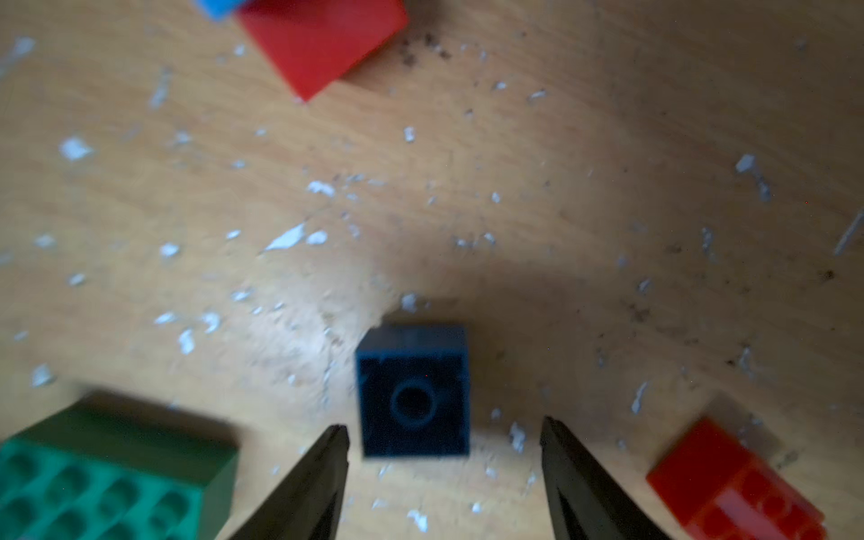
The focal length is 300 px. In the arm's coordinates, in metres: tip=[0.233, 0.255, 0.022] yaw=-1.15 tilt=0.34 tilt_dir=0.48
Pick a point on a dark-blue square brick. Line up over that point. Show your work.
Dark-blue square brick: at (414, 391)
Where the gripper would land: (439, 440)
Error right in the picture ~ -0.009 m
Error up in the picture ~ 0.015 m
Picture right, in the arm's axes = (cos(yaw), sin(yaw)) = (cos(-1.15), sin(-1.15)) = (0.408, -0.913)
Picture up, in the arm's axes = (-sin(yaw), cos(yaw)) = (0.913, 0.408)
Move = error right * picture right + error up * picture up = -0.009 * (0.408, -0.913) + 0.015 * (0.913, 0.408) = (0.010, 0.014) m
Goal = tip + move = (0.233, 0.255) + (0.010, 0.014) = (0.243, 0.269) m
Length of the move = sqrt(0.010**2 + 0.014**2) = 0.017 m
Already lined up (within 0.02 m)? 0.017 < 0.02, so yes
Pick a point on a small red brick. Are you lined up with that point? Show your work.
Small red brick: at (734, 485)
Where the gripper would land: (439, 440)
Error right in the picture ~ 0.090 m
Error up in the picture ~ -0.010 m
Picture right, in the arm's axes = (cos(yaw), sin(yaw)) = (cos(-1.15), sin(-1.15)) = (0.408, -0.913)
Picture up, in the arm's axes = (-sin(yaw), cos(yaw)) = (0.913, 0.408)
Move = error right * picture right + error up * picture up = 0.090 * (0.408, -0.913) + (-0.010) * (0.913, 0.408) = (0.028, -0.086) m
Goal = tip + move = (0.233, 0.255) + (0.028, -0.086) = (0.261, 0.169) m
Length of the move = sqrt(0.028**2 + (-0.086)**2) = 0.090 m
Lined up (within 0.02 m)? 0.090 >= 0.02, so no
